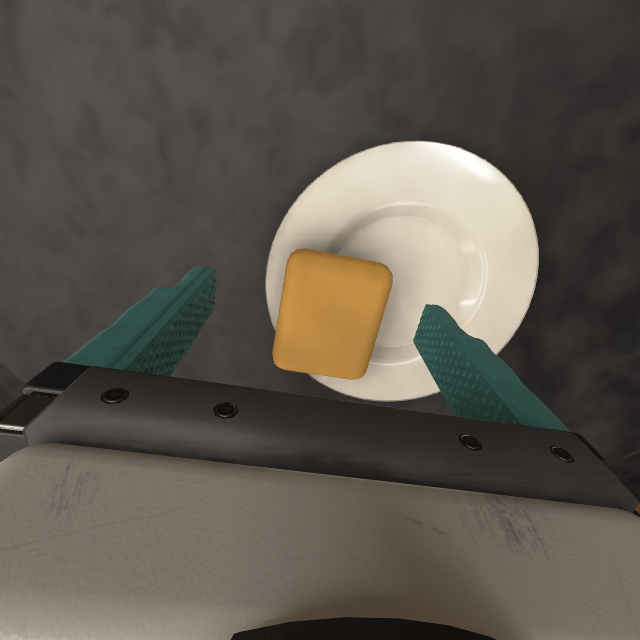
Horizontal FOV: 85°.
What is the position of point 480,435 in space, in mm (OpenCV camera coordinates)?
(35, 25, 75)

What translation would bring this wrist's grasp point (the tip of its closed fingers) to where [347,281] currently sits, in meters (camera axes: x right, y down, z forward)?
(0.020, -0.020, 0.058)

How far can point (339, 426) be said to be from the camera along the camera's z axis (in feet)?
0.226

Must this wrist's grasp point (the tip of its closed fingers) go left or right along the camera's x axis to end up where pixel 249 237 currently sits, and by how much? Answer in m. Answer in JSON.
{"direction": "left", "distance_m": 0.057}

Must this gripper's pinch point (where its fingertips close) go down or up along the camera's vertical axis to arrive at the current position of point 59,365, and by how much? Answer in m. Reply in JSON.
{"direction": "down", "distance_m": 0.018}

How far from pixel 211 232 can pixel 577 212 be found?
0.961ft

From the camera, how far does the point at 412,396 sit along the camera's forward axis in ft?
1.072

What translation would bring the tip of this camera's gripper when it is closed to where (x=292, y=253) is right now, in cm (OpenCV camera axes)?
(-2.0, -4.1, 6.3)

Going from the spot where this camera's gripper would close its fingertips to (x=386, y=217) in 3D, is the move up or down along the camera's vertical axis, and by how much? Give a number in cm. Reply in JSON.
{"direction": "up", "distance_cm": 7.3}

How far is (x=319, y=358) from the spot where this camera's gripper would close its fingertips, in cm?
9.2

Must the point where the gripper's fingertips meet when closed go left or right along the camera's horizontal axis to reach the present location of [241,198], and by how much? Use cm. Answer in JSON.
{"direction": "left", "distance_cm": 6.0}

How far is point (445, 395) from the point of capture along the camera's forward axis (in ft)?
0.481

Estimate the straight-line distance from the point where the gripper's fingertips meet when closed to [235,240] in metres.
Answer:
0.129

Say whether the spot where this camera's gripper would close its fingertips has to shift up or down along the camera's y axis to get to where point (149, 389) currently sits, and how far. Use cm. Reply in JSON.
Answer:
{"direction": "down", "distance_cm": 2.1}

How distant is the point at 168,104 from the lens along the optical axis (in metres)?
0.239

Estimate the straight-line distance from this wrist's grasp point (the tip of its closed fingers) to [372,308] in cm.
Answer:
7.8

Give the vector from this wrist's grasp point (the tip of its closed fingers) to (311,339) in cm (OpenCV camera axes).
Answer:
(-0.6, 2.2, 7.7)

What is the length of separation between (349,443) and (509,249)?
0.861 ft

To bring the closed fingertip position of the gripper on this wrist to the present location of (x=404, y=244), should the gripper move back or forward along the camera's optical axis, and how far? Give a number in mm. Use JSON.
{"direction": "forward", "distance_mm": 93}

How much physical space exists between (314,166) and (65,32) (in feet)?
0.581
